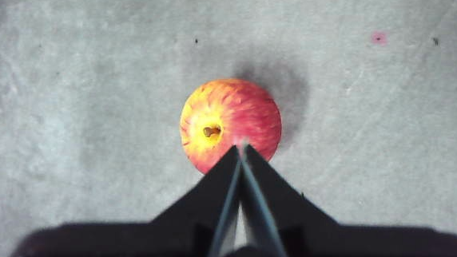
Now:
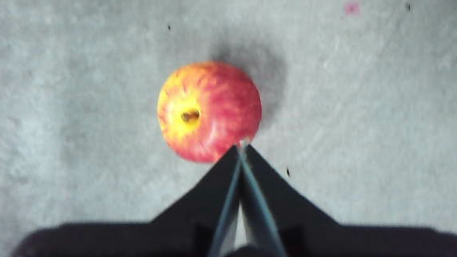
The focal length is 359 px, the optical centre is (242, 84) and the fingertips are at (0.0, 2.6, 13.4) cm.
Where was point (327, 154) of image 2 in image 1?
[344, 181]
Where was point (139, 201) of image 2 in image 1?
[152, 208]
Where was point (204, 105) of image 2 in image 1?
[227, 122]
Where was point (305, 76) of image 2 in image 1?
[327, 100]
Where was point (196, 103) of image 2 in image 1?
[219, 119]
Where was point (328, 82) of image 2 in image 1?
[350, 109]
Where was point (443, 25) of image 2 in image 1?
out of view
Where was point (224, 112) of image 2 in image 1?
[245, 130]
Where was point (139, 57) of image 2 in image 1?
[164, 67]
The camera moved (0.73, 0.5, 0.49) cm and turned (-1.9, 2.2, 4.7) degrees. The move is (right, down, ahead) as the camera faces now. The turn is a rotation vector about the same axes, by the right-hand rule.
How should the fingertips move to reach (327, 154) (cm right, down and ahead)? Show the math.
In image 1: (344, 181)
Lens distortion: small
Without the rotation = (344, 181) rotated by (1.9, -2.2, -4.7) degrees = (335, 159)
Parallax in x = 335 - 327 = 8 px, too small to triangulate
Depth ≈ 27.3 cm
Right of the camera = (x - centre x) · depth / focal length = (327 - 242) · 27.3 / 359 = 6.5 cm
Down from the camera = (y - centre y) · depth / focal length = (154 - 84) · 27.3 / 359 = 5.3 cm
From the fingertips = (right, down, depth) - fingertips = (6.5, 5.3, 27.3) - (0.0, 2.6, 13.4) = (6.5, 2.7, 13.9) cm
Would the fingertips close on that exact spot? no
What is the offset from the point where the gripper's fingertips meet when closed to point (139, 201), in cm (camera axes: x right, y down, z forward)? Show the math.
In image 1: (152, 208)
Lens distortion: small
Without the rotation = (152, 208) rotated by (1.9, -2.2, -4.7) degrees = (148, 203)
Parallax in x = 148 - 139 = 9 px, too small to triangulate
Depth ≈ 34.0 cm
Right of the camera = (x - centre x) · depth / focal length = (139 - 242) · 34.0 / 359 = -9.8 cm
Down from the camera = (y - centre y) · depth / focal length = (201 - 84) · 34.0 / 359 = 11.1 cm
From the fingertips = (right, down, depth) - fingertips = (-9.8, 11.1, 34.0) - (0.0, 2.6, 13.4) = (-9.8, 8.5, 20.6) cm
Would the fingertips close on that exact spot? no
